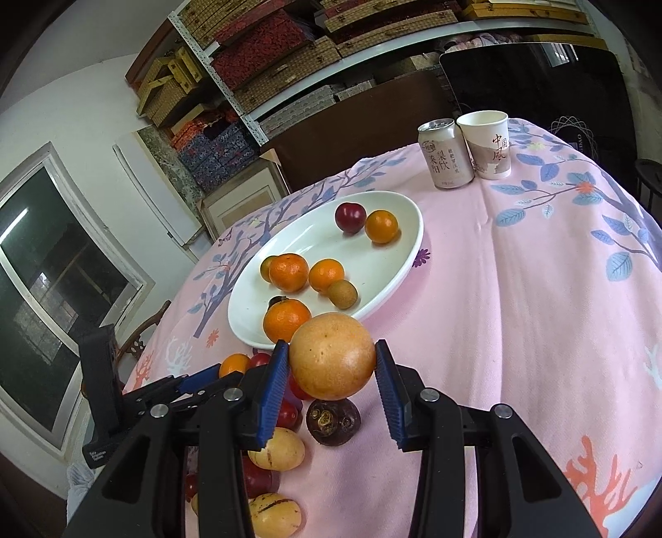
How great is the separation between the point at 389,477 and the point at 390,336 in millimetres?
115

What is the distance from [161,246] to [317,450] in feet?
4.881

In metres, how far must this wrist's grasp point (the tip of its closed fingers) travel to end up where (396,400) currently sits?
0.058

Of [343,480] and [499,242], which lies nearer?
[343,480]

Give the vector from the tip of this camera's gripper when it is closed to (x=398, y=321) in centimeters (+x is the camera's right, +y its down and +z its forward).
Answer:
(5.6, -0.3, 8.4)

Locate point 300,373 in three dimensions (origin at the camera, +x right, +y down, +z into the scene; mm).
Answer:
(-14, 40, 108)

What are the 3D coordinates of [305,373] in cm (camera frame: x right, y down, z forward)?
(-1.2, 4.0, 10.6)

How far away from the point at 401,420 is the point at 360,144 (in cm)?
112.7

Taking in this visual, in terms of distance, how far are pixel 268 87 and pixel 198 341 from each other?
3.619 ft

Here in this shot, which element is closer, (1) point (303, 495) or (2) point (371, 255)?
(1) point (303, 495)

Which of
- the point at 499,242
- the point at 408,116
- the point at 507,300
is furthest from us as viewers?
the point at 408,116

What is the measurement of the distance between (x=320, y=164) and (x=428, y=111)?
546mm

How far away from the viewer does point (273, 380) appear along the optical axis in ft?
0.282

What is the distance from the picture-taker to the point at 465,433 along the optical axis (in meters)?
0.060

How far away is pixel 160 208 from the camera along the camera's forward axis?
1219 millimetres

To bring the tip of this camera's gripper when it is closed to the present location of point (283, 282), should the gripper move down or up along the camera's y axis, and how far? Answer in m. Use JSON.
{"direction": "up", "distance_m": 0.036}

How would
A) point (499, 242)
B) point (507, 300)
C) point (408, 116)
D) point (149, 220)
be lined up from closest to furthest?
point (507, 300) < point (499, 242) < point (408, 116) < point (149, 220)

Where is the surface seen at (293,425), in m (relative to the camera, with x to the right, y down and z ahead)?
(-0.033, 0.119, 0.188)

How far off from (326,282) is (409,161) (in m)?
0.325

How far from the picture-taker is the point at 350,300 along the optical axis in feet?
0.758

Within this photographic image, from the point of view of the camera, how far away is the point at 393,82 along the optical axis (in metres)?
0.771

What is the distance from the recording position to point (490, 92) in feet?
2.022

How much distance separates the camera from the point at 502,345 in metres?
0.146

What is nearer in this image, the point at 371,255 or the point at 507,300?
the point at 507,300

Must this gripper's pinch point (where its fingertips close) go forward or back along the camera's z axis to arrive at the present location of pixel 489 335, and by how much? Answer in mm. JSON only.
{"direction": "forward", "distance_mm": 28}

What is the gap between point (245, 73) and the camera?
0.772 metres

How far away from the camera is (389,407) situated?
82 millimetres
